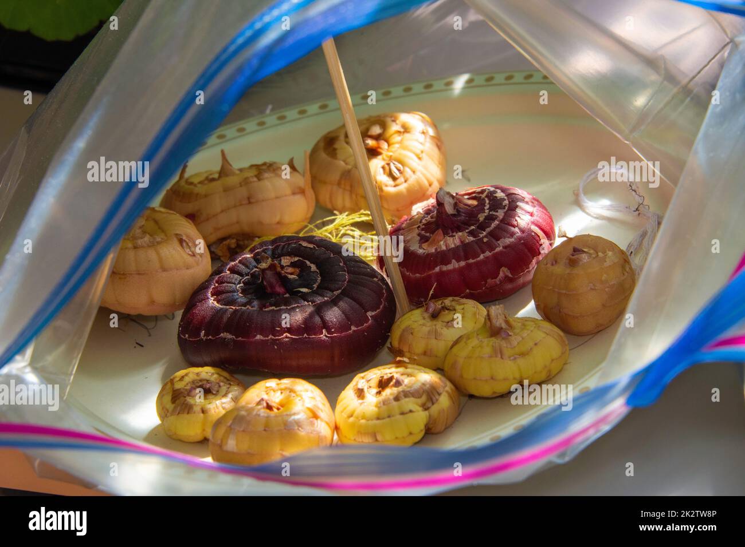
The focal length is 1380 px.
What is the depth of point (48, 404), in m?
0.346
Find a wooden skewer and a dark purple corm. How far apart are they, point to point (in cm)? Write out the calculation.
Wooden skewer: at (364, 170), depth: about 39.5 cm
Dark purple corm: at (288, 311), depth: about 38.6 cm
Offset in the image plane: about 4.5 cm
Depth offset = 39.5 - 38.6 = 0.9 cm
Straight-line distance = sqrt(offset in the image plane^2 + depth offset^2) = sqrt(4.5^2 + 0.9^2) = 4.6 cm
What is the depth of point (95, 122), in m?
0.338
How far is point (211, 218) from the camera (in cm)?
44.5
